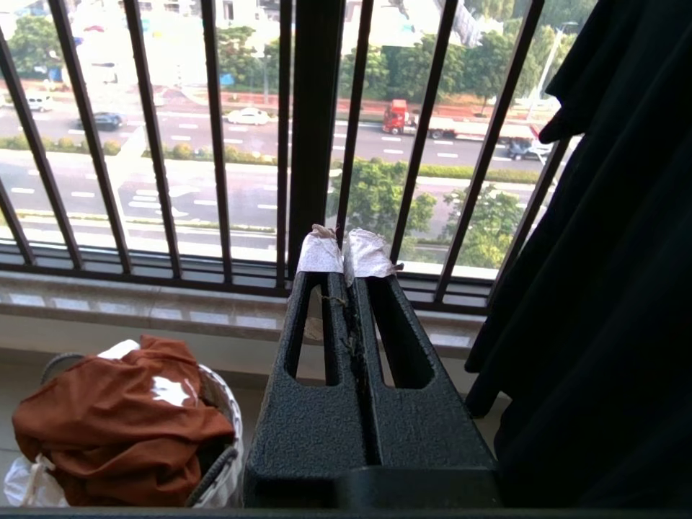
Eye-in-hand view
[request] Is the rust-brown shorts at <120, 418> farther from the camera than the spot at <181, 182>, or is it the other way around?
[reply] That's the spot at <181, 182>.
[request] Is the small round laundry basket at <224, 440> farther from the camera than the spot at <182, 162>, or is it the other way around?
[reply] That's the spot at <182, 162>.
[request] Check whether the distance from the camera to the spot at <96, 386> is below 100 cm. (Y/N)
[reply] Y
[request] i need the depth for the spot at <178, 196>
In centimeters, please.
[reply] 101.2 cm or so.
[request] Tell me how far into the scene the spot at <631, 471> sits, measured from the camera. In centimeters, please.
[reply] 40.2 cm from the camera.
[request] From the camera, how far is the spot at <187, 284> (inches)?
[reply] That's 44.2 in.
